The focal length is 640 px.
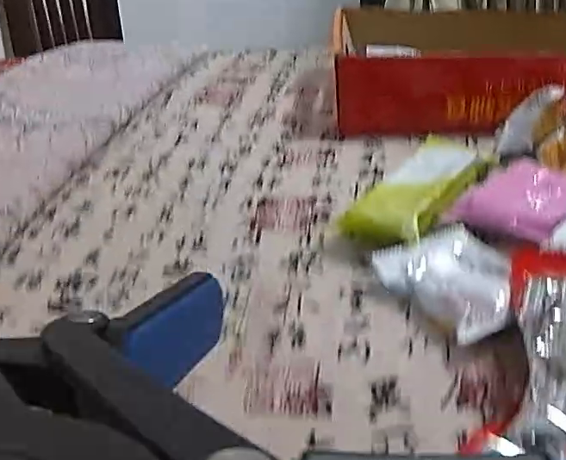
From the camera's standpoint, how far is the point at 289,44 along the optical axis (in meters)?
1.960

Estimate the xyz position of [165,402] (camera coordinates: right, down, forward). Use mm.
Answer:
(-15, 22, 79)

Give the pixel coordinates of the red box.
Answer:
[519,87]

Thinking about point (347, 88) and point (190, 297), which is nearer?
point (190, 297)

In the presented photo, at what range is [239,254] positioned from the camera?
36.1 centimetres

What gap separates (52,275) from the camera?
0.348m

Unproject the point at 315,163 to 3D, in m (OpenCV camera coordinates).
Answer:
(0.023, -0.048, 0.463)

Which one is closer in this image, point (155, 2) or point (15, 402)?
point (15, 402)

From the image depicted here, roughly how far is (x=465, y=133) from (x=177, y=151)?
22.8 centimetres

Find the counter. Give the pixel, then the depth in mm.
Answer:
[96, 169], 474 mm

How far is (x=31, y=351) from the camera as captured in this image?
9.5cm

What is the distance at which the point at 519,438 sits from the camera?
8.05 inches

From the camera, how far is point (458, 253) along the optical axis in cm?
31.4

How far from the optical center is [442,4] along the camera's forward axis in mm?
1277

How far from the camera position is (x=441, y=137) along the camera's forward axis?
495 millimetres

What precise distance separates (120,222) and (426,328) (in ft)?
0.672

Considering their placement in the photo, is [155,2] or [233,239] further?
[155,2]

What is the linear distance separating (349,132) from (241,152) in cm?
8.7

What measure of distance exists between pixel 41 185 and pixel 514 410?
0.332 metres
